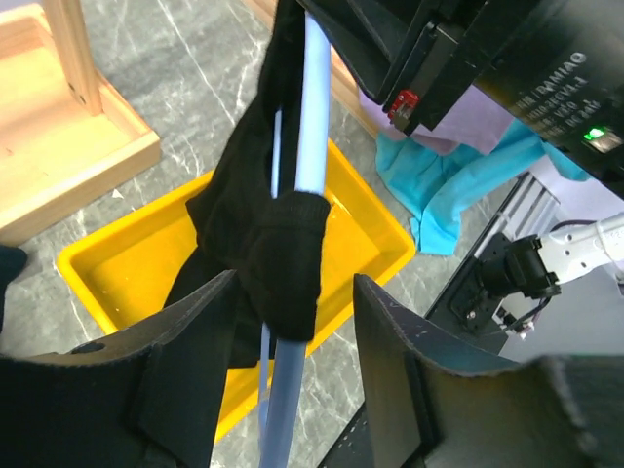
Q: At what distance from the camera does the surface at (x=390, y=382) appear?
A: The surface at (x=390, y=382) sits about 81 mm away.
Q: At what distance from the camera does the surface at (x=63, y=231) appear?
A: The surface at (x=63, y=231) sits about 444 mm away.
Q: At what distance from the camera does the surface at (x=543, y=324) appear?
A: The surface at (x=543, y=324) sits about 653 mm away.
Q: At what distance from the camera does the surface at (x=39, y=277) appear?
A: The surface at (x=39, y=277) sits about 420 mm away.
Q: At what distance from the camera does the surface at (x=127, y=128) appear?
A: The surface at (x=127, y=128) sits about 481 mm away.
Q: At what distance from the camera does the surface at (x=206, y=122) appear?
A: The surface at (x=206, y=122) sits about 562 mm away.
